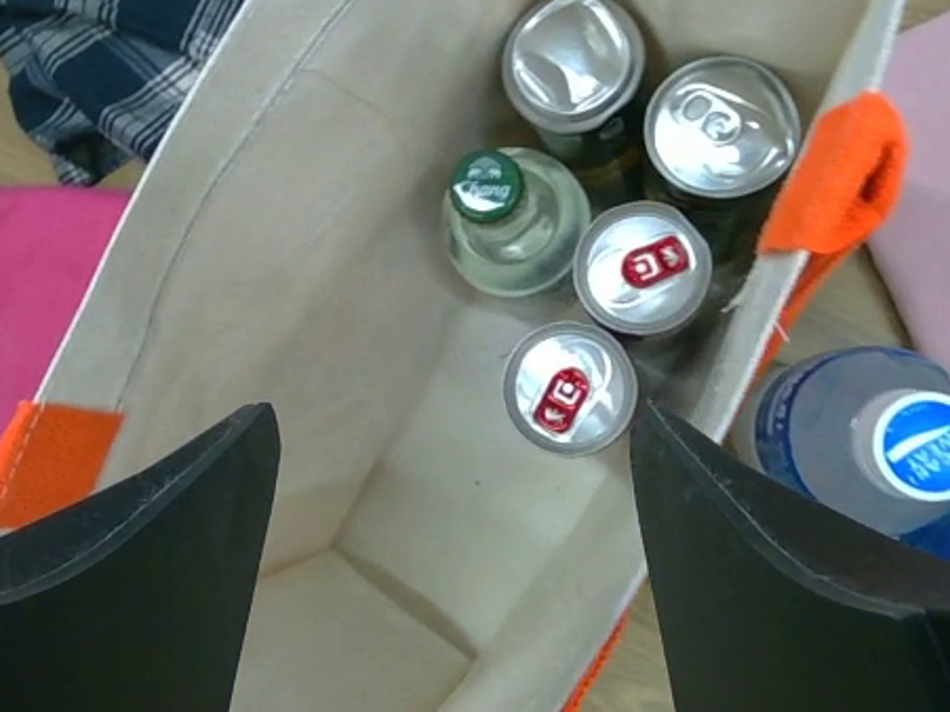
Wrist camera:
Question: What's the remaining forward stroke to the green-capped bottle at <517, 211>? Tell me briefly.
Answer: The approach depth from the fingertips to the green-capped bottle at <517, 211> is about 14 cm.

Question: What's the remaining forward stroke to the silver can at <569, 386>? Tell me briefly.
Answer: The approach depth from the fingertips to the silver can at <569, 386> is about 10 cm.

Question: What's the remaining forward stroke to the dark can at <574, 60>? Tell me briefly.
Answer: The approach depth from the fingertips to the dark can at <574, 60> is about 19 cm.

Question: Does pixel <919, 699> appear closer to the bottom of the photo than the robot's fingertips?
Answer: Yes.

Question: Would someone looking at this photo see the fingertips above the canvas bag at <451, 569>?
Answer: Yes.

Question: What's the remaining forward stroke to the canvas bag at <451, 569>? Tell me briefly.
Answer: The approach depth from the fingertips to the canvas bag at <451, 569> is about 10 cm.

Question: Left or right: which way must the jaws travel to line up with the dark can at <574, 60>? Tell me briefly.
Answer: Relative to my fingers, the dark can at <574, 60> is on my right.

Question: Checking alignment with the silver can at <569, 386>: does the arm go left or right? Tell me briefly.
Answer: To line up with the silver can at <569, 386>, the gripper must shift right.

